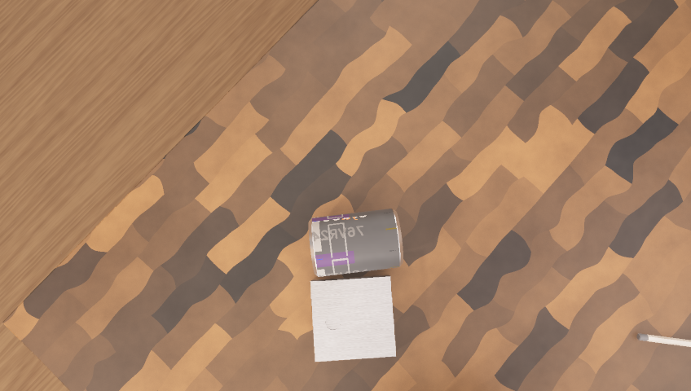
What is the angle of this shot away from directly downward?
roughly 6 degrees
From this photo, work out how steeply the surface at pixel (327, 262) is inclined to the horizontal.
roughly 34 degrees
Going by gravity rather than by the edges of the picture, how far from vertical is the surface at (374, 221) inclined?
roughly 54 degrees
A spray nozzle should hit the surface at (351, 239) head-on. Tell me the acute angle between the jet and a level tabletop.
roughly 85 degrees
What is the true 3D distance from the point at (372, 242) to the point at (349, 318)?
roughly 4.2 in
